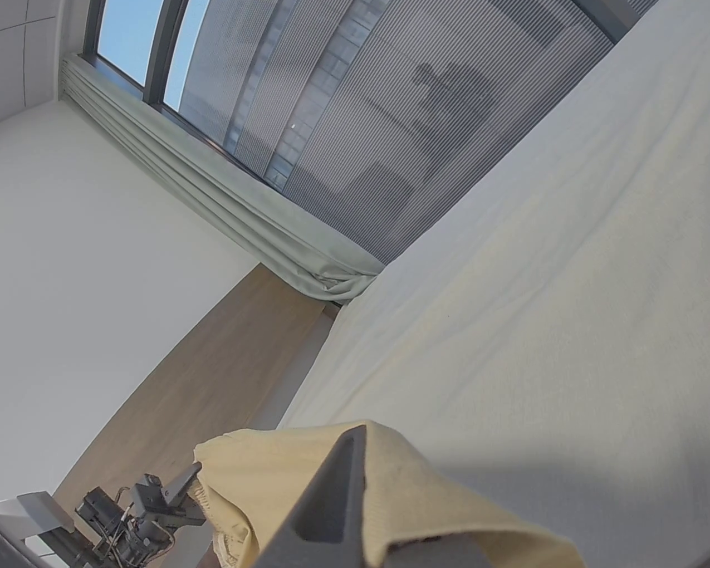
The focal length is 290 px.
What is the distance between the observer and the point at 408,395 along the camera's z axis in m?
0.396

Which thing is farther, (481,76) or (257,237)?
(257,237)

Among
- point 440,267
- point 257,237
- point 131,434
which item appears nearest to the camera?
point 440,267

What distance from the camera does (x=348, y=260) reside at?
1.270m

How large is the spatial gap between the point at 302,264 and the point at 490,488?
1.179m

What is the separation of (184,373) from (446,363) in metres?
0.974

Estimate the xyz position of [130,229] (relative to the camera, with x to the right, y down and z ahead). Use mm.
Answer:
(-1070, -251, 1161)

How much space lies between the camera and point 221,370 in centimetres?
102.0

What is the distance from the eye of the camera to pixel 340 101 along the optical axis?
101.2 cm

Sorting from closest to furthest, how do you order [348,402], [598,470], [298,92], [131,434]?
[598,470]
[348,402]
[131,434]
[298,92]

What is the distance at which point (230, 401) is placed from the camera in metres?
0.970

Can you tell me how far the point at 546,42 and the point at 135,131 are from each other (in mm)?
1841

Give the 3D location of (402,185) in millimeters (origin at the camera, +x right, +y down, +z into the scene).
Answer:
(194, -402, 1138)

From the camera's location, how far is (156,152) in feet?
3.937

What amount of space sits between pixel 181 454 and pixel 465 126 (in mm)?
1492

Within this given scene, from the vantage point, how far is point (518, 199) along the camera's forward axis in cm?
49.0

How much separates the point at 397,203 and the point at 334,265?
1.271 feet

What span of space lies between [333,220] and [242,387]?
32.53 inches

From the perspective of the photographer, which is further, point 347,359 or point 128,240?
point 128,240

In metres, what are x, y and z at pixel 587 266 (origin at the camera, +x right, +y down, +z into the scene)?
(0.233, -0.017, 0.239)

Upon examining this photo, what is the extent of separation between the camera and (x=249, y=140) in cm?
124.4

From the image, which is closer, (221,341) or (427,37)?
(427,37)

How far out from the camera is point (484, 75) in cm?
79.0
